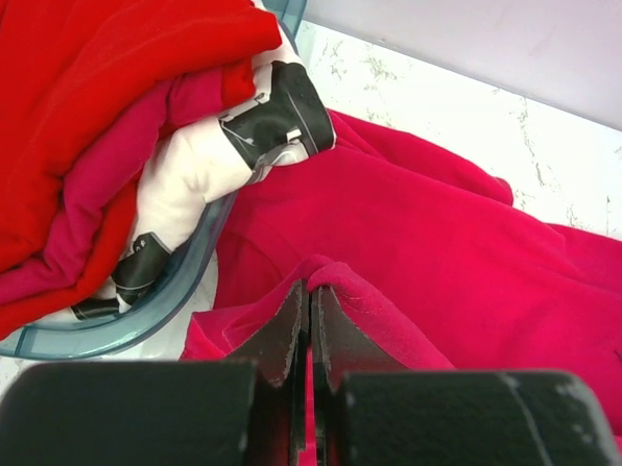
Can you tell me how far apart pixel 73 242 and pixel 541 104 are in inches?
17.91

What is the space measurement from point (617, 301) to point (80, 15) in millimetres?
474

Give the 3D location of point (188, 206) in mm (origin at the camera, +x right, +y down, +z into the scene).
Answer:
(-70, -15, 235)

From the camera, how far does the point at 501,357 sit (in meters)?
0.335

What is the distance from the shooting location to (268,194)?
0.338 metres

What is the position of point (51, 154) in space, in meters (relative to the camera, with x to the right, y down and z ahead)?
(-0.123, -0.037, 0.194)

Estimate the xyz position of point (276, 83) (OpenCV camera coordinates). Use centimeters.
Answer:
(-2.0, -8.5, 23.3)

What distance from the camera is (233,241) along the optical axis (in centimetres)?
32.7

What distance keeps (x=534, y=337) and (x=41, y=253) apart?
36.8 centimetres

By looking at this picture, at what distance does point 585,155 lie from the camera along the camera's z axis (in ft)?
1.389

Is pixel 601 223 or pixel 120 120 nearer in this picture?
pixel 120 120

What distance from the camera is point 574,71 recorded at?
393 mm

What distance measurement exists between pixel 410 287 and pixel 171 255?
194 mm

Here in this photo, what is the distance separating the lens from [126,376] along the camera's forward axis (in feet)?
0.108

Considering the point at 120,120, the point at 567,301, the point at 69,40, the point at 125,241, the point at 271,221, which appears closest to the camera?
the point at 120,120

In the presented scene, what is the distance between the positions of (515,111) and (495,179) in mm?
106

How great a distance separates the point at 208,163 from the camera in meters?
0.229

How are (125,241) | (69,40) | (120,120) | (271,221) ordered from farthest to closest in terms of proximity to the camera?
(271,221) → (69,40) → (125,241) → (120,120)

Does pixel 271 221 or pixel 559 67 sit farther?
pixel 559 67

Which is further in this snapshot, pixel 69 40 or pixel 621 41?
pixel 621 41

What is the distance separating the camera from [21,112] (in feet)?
0.774

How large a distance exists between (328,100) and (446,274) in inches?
7.67

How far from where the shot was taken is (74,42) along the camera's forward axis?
0.800 ft
